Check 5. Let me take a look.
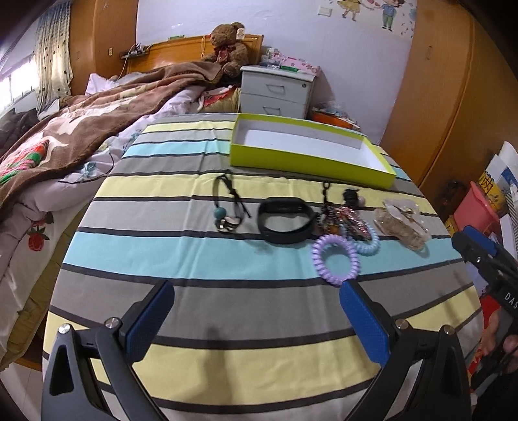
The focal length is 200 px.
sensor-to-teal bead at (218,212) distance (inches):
7.7
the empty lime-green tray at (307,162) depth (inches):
10.4
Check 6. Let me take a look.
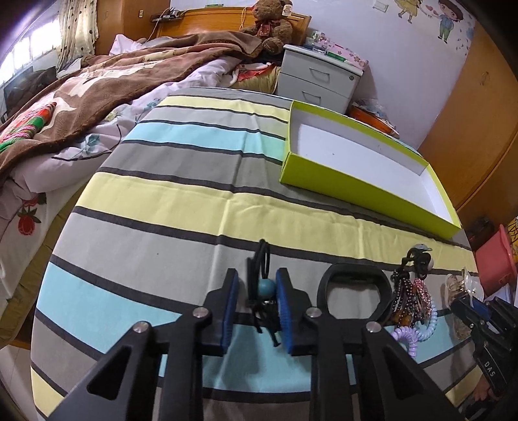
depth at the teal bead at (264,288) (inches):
4.5
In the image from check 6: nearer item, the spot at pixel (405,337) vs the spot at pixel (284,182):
spot at pixel (405,337)
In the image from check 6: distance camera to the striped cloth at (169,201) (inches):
6.0
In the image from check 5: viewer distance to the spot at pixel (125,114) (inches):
22.5
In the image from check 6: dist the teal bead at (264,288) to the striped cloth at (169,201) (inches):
4.0
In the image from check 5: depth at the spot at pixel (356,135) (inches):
14.6
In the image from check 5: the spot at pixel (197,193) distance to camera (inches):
9.0
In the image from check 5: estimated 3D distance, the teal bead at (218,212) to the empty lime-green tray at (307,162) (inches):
5.9
